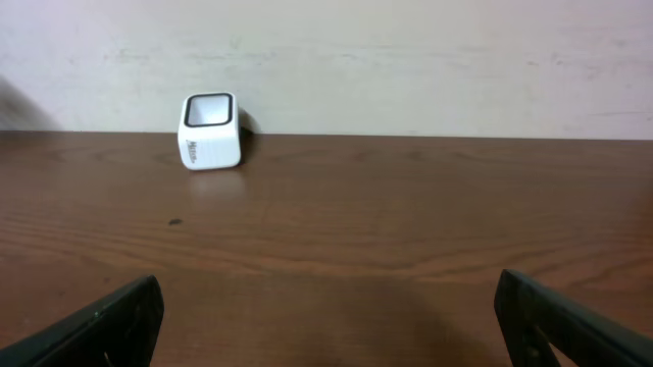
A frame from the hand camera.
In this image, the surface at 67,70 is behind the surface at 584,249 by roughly 26 cm.
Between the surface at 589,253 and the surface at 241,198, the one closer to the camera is the surface at 589,253.
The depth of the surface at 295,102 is 59 cm.
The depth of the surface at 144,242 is 37 cm.
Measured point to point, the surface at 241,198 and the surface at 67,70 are 46 cm apart.
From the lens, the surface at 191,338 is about 26 cm away.
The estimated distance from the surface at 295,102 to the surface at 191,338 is 43 cm.
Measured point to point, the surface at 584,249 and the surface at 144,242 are 47 cm apart.
